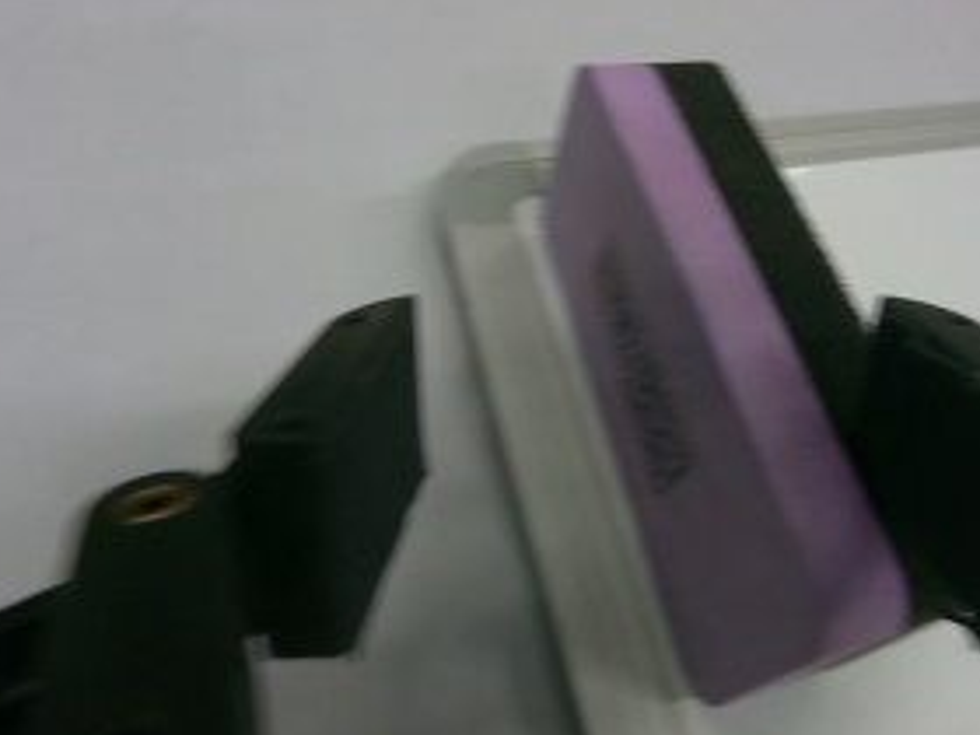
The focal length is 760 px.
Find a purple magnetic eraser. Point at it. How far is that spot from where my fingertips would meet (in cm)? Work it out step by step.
Where the fingertips would meet: at (643, 369), depth ≈ 11.2 cm
Purple magnetic eraser: at (782, 589), depth ≈ 9.9 cm
Ahead = object depth - fingertip depth = 9.9 - 11.2 = -1.3 cm
Right of the fingertips ≈ 1.7 cm
Down from the fingertips ≈ 2.8 cm
Straight-line distance = √(ahead² + right² + down²) = √((-1.3)² + 1.7² + 2.8²) = 3.5 cm
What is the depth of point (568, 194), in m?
0.153
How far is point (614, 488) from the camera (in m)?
0.146
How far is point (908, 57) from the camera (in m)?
0.259
